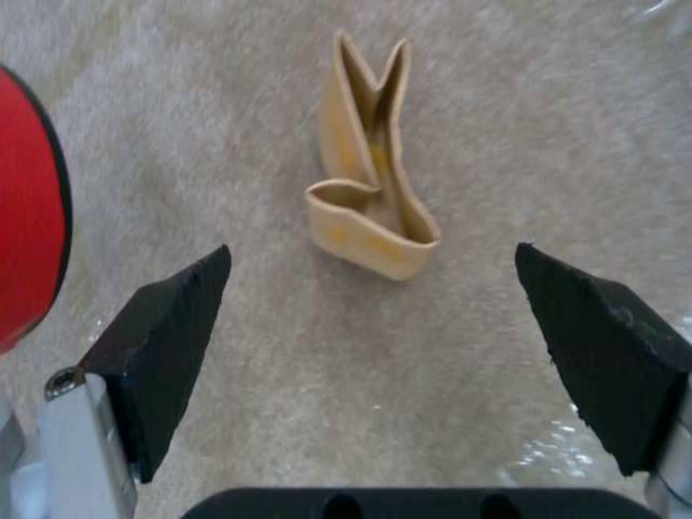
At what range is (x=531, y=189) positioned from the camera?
0.28 meters

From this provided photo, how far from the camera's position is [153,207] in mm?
367

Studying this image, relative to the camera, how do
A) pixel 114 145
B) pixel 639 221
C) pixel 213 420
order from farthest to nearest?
pixel 114 145 → pixel 213 420 → pixel 639 221

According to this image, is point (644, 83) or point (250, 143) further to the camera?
point (250, 143)

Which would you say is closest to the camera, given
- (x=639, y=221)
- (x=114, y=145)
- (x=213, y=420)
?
(x=639, y=221)

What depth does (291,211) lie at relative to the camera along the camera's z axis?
0.33 meters

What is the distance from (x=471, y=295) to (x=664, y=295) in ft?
0.42

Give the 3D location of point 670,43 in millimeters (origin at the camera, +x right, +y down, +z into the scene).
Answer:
(248, -125, 270)

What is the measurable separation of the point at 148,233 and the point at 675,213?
0.46 m

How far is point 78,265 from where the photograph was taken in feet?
1.25

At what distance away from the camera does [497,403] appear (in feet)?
0.85

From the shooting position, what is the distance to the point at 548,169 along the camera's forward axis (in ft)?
0.91

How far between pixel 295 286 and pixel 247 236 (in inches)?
2.48

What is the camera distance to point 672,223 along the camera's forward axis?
0.25 m

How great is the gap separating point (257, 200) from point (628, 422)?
0.31 metres

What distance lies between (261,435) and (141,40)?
367 mm

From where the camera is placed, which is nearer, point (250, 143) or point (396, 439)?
point (396, 439)

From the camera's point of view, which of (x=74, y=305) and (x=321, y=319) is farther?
(x=74, y=305)

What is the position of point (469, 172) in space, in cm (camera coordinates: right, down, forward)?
(10.2, -5.5, 29.2)

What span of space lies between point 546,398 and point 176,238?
344 millimetres

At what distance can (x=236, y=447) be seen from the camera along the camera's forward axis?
0.995 feet

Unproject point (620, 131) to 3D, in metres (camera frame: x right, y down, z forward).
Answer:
(0.210, -0.075, 0.269)

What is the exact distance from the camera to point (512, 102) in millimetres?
292
